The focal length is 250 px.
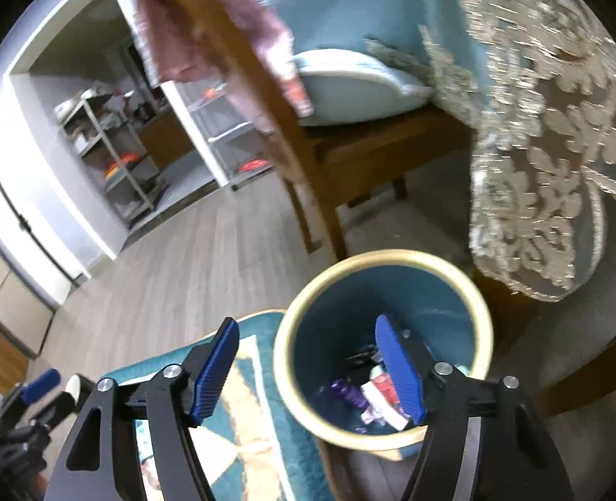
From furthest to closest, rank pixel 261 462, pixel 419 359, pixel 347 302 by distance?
pixel 347 302 > pixel 261 462 > pixel 419 359

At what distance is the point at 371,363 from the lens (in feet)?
1.283

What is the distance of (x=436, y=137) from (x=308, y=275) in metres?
0.532

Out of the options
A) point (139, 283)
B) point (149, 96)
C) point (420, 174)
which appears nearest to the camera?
point (420, 174)

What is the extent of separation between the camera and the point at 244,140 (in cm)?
140.1

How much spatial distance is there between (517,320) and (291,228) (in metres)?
0.813

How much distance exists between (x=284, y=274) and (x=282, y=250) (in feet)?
0.377

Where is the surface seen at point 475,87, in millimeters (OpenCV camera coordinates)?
(163, -160, 165)

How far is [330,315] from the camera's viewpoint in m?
0.373

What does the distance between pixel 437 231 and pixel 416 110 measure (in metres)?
0.469

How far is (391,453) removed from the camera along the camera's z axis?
17.1 cm

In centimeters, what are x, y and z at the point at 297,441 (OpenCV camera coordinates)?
(-1.3, 22.4, 23.2)

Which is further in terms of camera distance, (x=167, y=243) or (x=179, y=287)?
(x=167, y=243)

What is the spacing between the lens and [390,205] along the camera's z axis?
2.730 ft

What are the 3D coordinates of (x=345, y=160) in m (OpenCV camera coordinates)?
(0.048, -0.117, 0.309)

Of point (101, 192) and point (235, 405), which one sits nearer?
point (235, 405)

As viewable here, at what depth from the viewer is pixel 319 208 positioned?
34.4 centimetres

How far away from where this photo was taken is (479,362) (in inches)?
7.68

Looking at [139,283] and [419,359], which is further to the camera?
[139,283]

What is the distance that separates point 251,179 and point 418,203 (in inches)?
39.15

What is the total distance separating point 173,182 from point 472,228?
8.973 feet

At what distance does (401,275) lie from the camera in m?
0.348

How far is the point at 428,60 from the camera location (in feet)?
0.715
